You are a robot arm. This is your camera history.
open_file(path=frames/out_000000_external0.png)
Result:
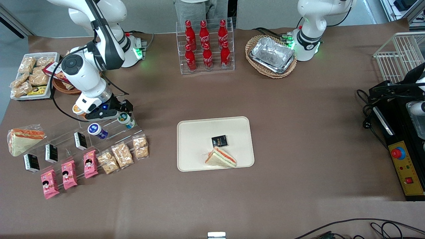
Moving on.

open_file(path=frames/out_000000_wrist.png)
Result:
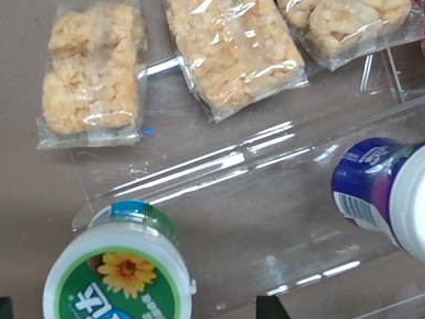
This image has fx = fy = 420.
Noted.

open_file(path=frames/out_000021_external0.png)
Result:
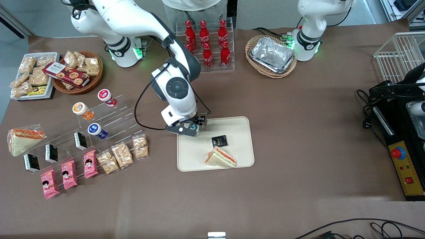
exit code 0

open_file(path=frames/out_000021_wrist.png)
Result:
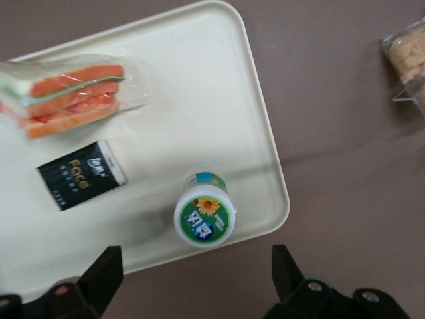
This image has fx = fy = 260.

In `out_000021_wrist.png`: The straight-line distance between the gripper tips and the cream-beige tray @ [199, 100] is 18 cm.
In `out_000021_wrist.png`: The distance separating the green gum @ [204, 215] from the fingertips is 7 cm.
